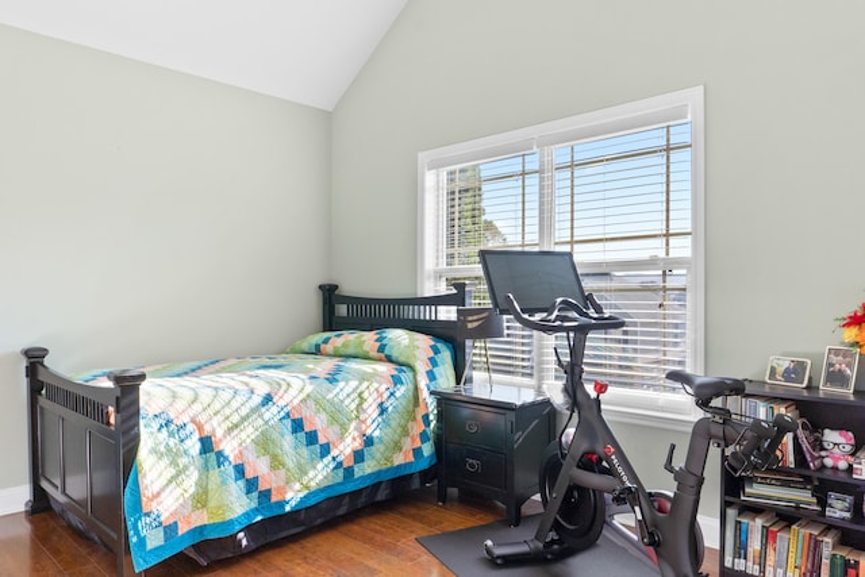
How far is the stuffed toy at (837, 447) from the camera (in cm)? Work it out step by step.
Edge pixels: (839, 429), (839, 470)
Actual size ≈ 14.2 cm
Size in pixels = 470 - 429 = 41 px
Focal length ≈ 600 px
Depth = focal length * actual size / size in pixels = 600 * 14.2 / 41 = 207.8 cm
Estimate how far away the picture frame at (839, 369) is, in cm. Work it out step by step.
Edge pixels: (843, 346), (836, 392)
Actual size ≈ 16.6 cm
Size in pixels = sqrt((843 - 836)^2 + (392 - 346)^2) = 47 px
Depth = focal length * actual size / size in pixels = 600 * 16.6 / 47 = 211.9 cm
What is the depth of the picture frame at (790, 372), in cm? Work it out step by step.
Edge pixels: (766, 368), (809, 374)
Actual size ≈ 16.5 cm
Size in pixels = sqrt((809 - 766)^2 + (374 - 368)^2) = 43 px
Depth = focal length * actual size / size in pixels = 600 * 16.5 / 43 = 230.2 cm
